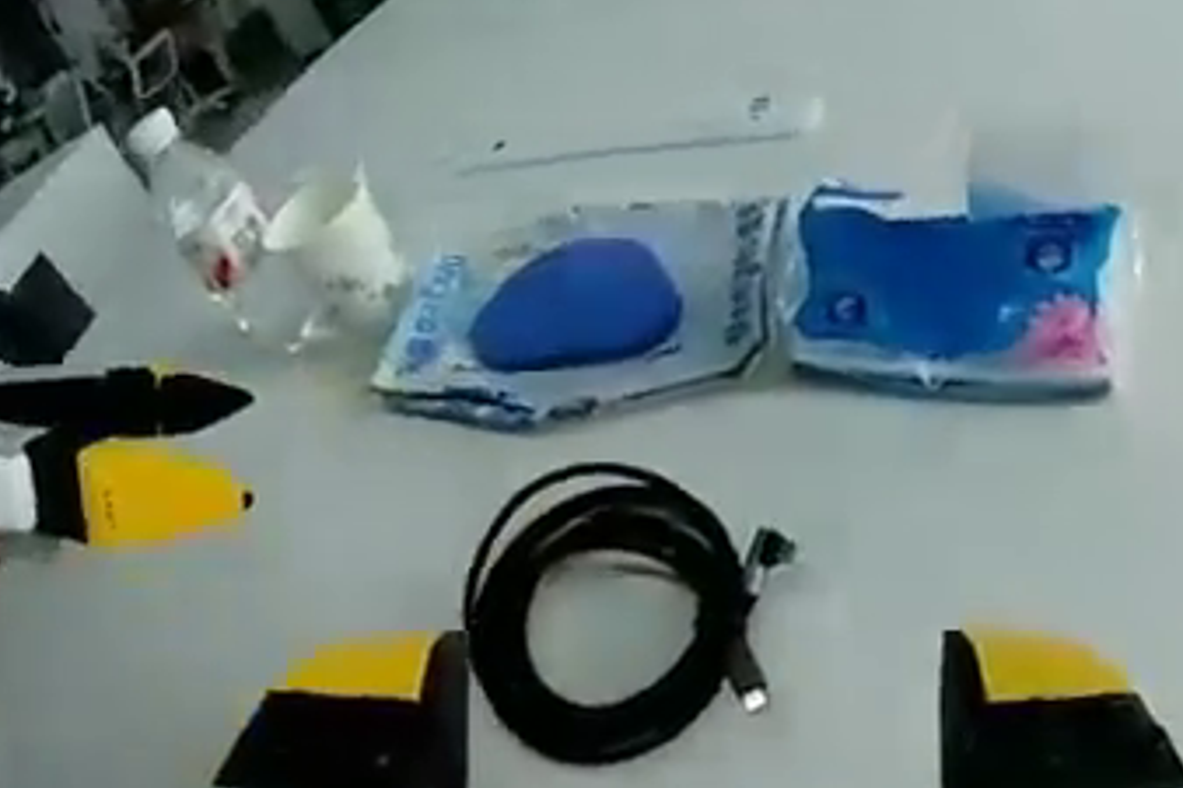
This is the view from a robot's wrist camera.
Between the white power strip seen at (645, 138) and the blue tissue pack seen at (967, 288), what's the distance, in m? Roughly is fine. 0.27 metres.
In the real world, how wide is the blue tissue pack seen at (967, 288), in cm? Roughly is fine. 7 centimetres.
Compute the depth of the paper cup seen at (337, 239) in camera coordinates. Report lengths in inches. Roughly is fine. 15 inches.
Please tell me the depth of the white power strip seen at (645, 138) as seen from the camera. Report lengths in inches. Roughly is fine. 19 inches.
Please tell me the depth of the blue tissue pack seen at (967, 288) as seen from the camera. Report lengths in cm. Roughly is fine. 28 centimetres.
